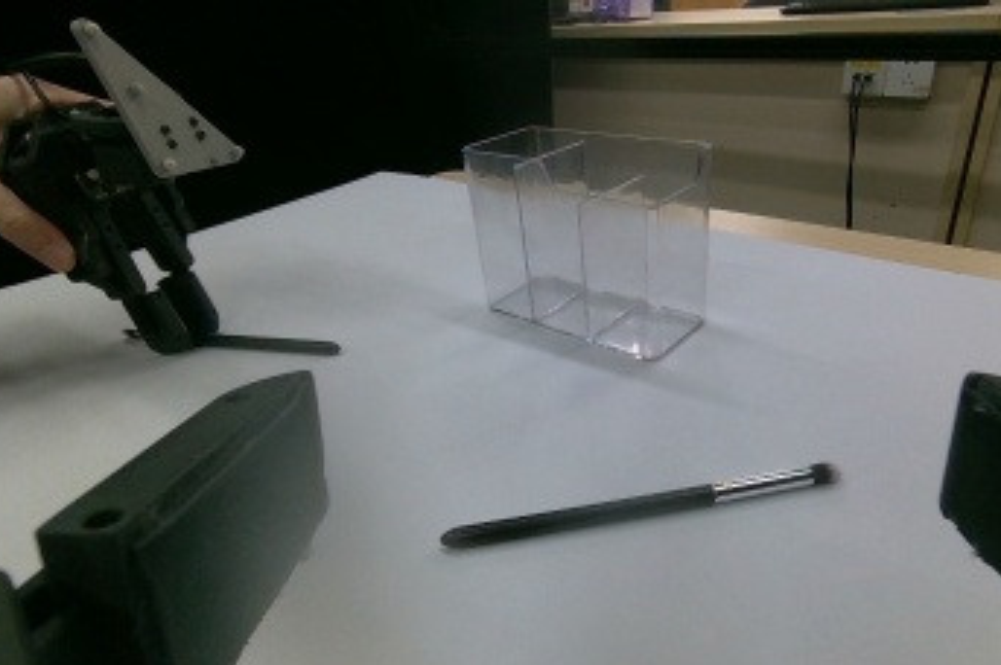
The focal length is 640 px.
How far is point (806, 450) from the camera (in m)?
0.26
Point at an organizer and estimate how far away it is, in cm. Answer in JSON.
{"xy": [590, 199], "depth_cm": 30.8}
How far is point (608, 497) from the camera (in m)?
0.25
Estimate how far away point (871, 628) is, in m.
0.19
